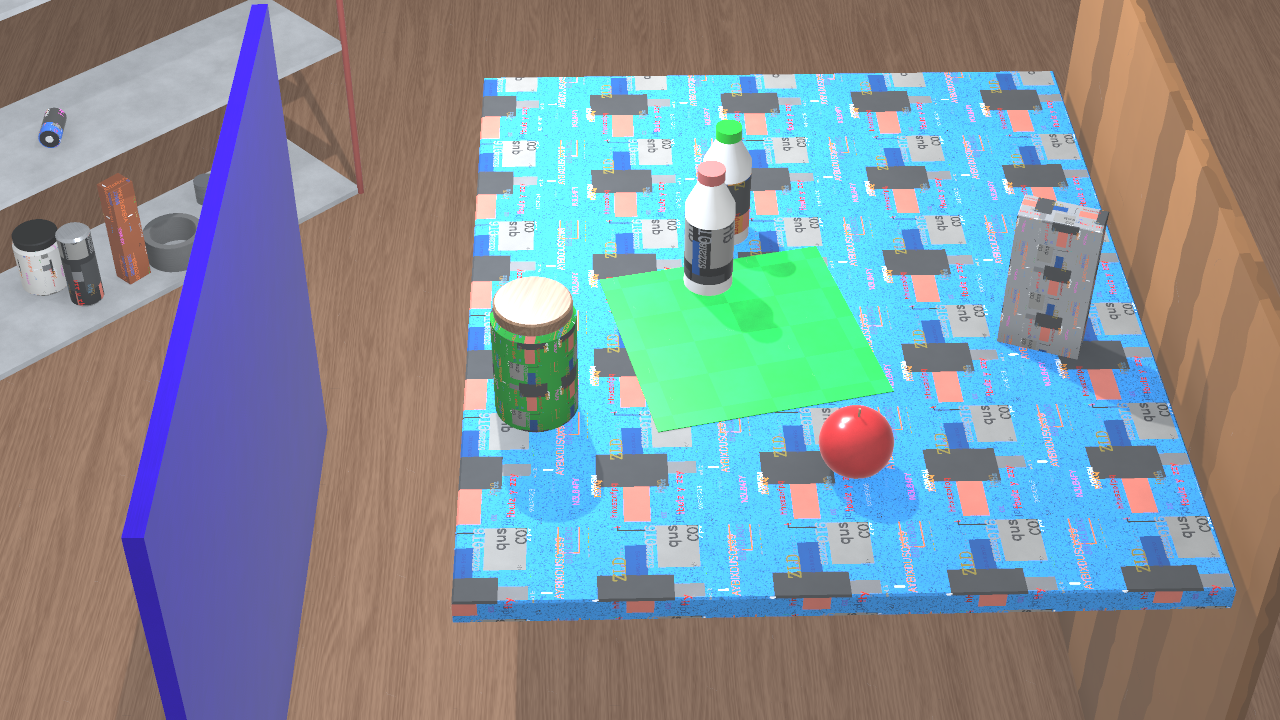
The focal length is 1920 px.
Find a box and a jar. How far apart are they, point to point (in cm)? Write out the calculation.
Box: at (1051, 276), depth: about 198.8 cm
Jar: at (534, 354), depth: about 188.0 cm
Offset in the image plane: about 53.5 cm
Depth offset = 198.8 - 188.0 = 10.8 cm
Straight-line distance = sqrt(offset in the image plane^2 + depth offset^2) = sqrt(53.5^2 + 10.8^2) = 54.6 cm
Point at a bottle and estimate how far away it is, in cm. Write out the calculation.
Position in the image: (709, 232)
Edge pixels: (685, 227), (734, 229)
Span in pixels = sqrt((734 - 685)^2 + (229 - 227)^2) = 49 px
Actual span: about 5.3 cm
Distance = focal length * actual span / span in pixels = 1920 * 5.3 / 49 = 207.7 cm
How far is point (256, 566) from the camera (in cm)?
225.5
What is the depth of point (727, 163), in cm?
212.4
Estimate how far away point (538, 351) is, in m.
1.878
